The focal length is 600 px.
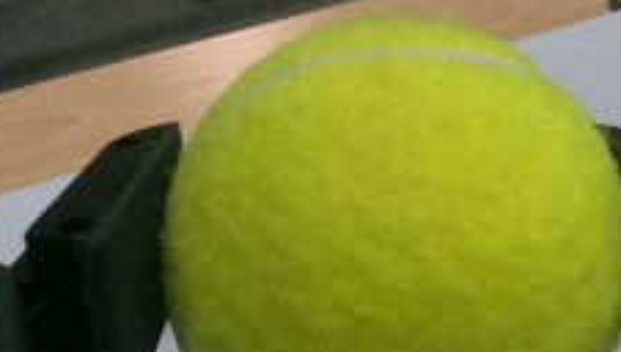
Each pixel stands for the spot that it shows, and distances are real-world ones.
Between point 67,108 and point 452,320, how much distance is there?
0.355m

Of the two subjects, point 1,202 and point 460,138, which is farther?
point 1,202

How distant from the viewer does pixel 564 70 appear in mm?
364

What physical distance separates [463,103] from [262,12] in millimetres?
1475

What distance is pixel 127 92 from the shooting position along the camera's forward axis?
1.270 ft

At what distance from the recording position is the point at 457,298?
0.229 ft

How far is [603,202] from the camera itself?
79 millimetres

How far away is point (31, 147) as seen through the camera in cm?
35.9

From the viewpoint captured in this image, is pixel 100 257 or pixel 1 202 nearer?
pixel 100 257

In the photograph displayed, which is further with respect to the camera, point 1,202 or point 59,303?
point 1,202

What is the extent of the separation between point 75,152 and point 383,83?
313mm

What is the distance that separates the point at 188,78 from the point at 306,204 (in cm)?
33.5

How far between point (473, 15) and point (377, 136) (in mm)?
391

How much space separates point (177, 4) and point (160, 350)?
1.374 m

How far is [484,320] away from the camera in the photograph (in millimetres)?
70

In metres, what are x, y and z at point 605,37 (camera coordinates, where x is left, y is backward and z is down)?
(-0.192, -0.383, -0.090)

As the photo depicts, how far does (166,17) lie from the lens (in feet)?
4.841

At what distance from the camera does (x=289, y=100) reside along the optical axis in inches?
3.17

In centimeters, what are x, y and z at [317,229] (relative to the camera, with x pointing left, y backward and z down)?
(-0.1, -7.3, 0.7)

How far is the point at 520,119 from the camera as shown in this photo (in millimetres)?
78

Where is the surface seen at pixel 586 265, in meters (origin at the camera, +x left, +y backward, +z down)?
(-0.036, -0.075, 0.012)
